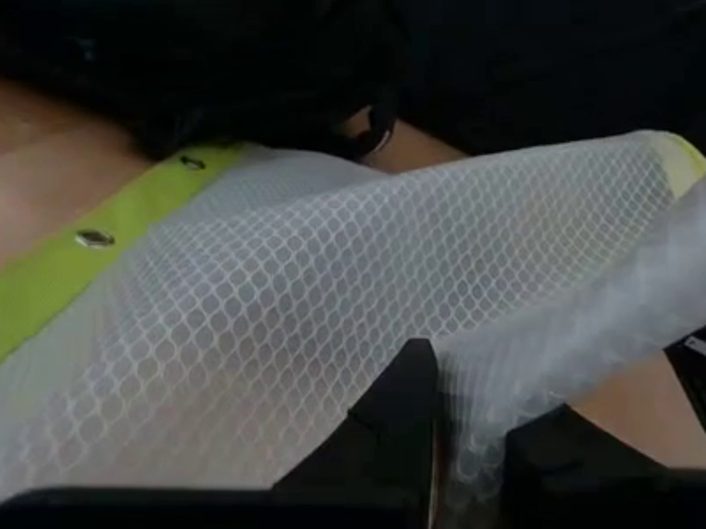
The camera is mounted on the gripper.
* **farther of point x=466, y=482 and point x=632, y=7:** Point x=632, y=7.
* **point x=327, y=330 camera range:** 15.3 centimeters.
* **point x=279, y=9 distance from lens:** 31.5 centimeters.
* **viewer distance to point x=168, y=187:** 26.9 centimeters.
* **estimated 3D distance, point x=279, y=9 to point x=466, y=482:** 29.6 centimeters.
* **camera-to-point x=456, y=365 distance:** 9.0 centimeters.
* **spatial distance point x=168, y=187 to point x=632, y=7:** 49.7 centimeters.
